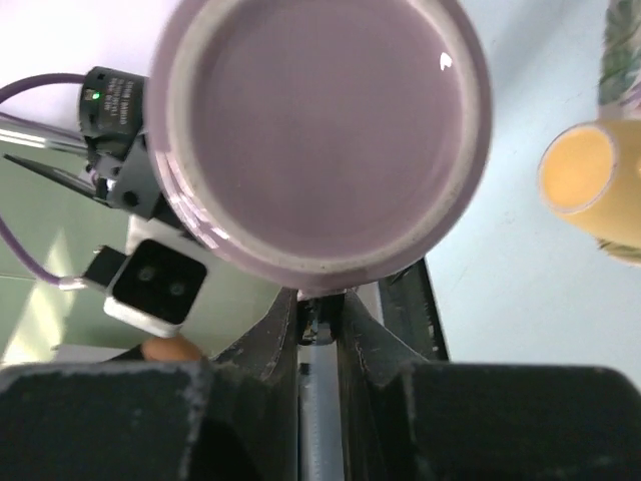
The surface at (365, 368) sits 69 millimeters from the camera.
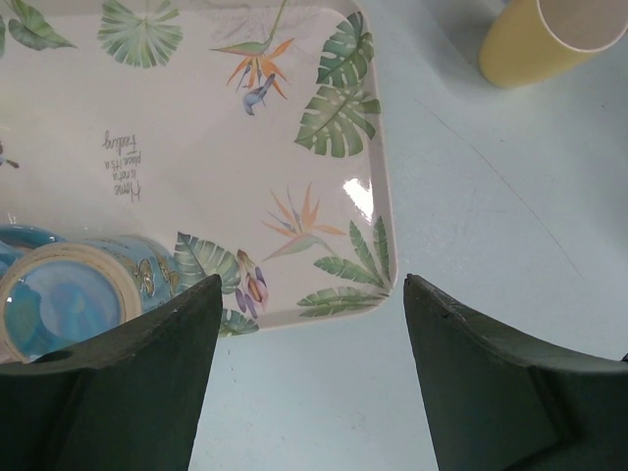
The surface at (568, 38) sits 339 millimeters from the camera.
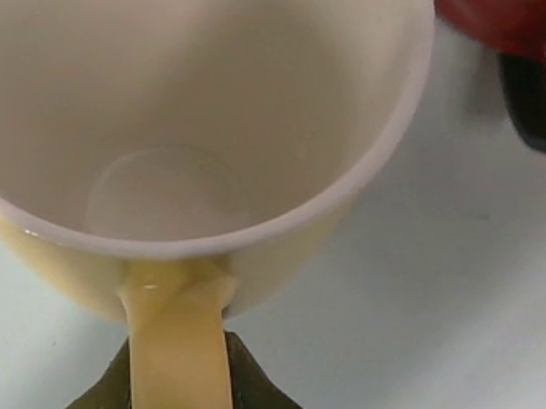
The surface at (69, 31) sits 127 millimeters from the camera.
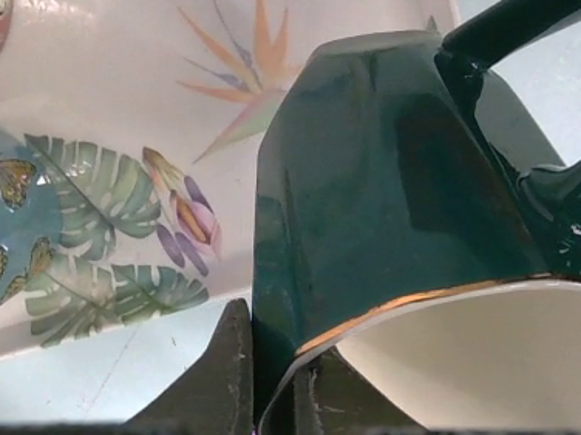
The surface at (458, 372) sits 155 millimeters from the camera.
